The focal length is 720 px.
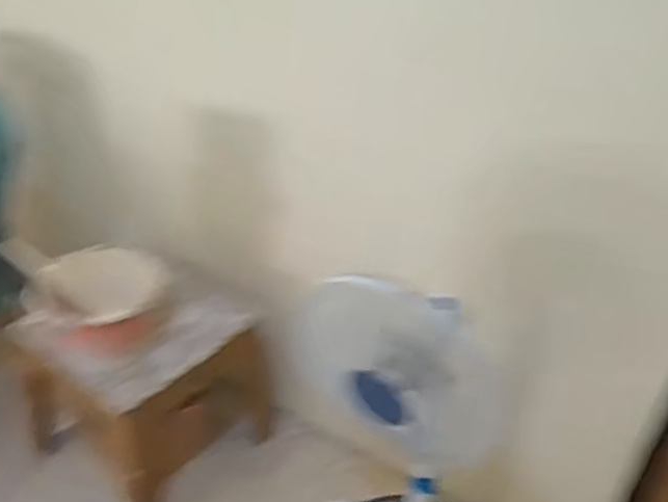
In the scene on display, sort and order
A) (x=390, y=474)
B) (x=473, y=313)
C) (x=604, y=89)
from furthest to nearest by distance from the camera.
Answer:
(x=390, y=474) > (x=473, y=313) > (x=604, y=89)

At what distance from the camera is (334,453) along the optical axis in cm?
200.7

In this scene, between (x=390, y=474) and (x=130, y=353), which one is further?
(x=390, y=474)

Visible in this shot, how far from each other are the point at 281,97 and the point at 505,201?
1.936 feet

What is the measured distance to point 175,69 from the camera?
69.61 inches

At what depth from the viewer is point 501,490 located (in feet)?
5.219

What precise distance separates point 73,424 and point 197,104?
106.6 cm

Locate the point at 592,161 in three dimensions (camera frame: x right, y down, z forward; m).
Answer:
(0.473, -0.162, 1.351)

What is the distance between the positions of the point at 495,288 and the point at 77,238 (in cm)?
120.7

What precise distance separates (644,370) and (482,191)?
0.475 metres

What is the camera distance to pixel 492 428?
5.101 feet

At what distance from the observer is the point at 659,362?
4.368ft

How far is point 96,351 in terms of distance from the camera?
1.737 m

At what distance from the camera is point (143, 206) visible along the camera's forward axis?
193.2 cm

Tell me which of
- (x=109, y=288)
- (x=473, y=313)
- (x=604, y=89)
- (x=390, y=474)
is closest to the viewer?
(x=604, y=89)

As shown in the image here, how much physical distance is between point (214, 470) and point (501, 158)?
1.149 m

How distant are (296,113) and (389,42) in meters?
0.289

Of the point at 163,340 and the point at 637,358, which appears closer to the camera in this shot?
the point at 637,358

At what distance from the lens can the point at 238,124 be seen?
5.853 feet

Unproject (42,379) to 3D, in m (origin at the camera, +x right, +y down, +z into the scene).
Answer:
(-0.861, 0.379, 2.050)

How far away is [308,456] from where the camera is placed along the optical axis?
2.005m

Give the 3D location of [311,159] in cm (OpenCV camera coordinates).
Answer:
(-5.9, -22.0, 175.5)
